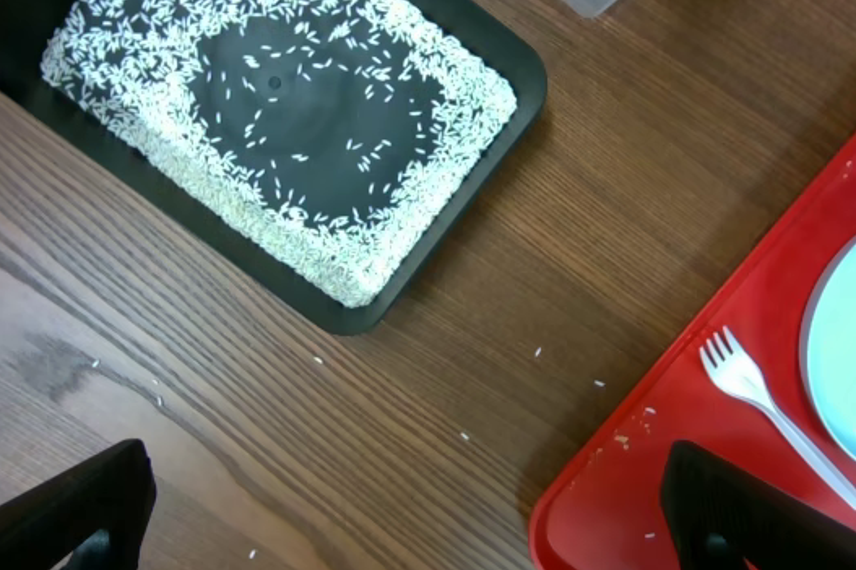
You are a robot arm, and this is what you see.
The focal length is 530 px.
Q1. How much further along its pointing direction must the tool tip go to reach the level of the red tray at (596,522)? Roughly is fine.
A1. About 170 millimetres

Q2. How far apart are the fingertips and the black tray at (23,12)? Roughly is fine.
A2. About 348 millimetres

Q3. Relative to where the hand is now, is the red tray at (596,522) left or right?
A3. Right

Q4. lateral delta fingertips to the fork
Roughly is fine.
A4. Right: 199 millimetres

Q5. How far forward, along the gripper's axis, is the fork from the tips of the jaws? Roughly is fine.
A5. About 196 millimetres

Q6. Teleop question: on the wrist feed, do I drive up or down to aim at the red tray at (596,522)?
A6. Down

